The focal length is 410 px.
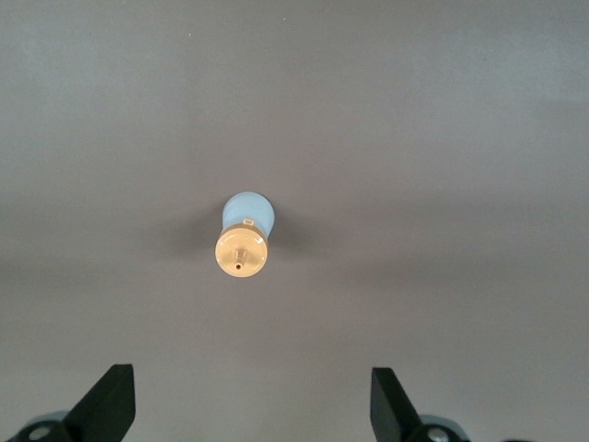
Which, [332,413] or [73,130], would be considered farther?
[332,413]

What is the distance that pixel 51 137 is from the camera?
20.45 inches

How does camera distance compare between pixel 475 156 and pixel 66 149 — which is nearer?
pixel 66 149

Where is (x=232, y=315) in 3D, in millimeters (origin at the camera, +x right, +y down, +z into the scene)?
(-93, 140, 597)

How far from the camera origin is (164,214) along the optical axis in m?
0.553

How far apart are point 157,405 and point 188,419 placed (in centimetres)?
5.5

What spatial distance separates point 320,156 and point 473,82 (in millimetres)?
221

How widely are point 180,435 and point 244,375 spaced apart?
0.155 meters

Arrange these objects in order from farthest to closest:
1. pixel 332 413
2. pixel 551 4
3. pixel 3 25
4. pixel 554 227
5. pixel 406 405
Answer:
pixel 332 413, pixel 554 227, pixel 551 4, pixel 3 25, pixel 406 405

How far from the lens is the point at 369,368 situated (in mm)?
633

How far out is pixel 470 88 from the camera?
537mm

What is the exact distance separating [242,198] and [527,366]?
52.7 centimetres

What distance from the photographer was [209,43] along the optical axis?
50.4 centimetres

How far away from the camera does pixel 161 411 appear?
631mm

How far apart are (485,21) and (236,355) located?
573 millimetres

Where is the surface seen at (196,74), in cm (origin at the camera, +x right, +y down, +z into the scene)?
(-12.4, -18.6, 51.2)

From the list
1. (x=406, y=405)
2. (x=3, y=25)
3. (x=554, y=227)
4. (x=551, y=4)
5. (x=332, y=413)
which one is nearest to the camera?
(x=406, y=405)

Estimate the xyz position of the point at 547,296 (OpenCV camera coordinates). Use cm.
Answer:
(38.5, 11.5, 62.0)

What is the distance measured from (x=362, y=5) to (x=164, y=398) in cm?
63.1

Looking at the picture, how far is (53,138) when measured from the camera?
0.520 m

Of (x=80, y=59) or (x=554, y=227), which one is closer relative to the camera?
(x=80, y=59)

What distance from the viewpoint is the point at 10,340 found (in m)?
0.585

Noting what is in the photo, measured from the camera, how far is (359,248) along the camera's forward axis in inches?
22.94
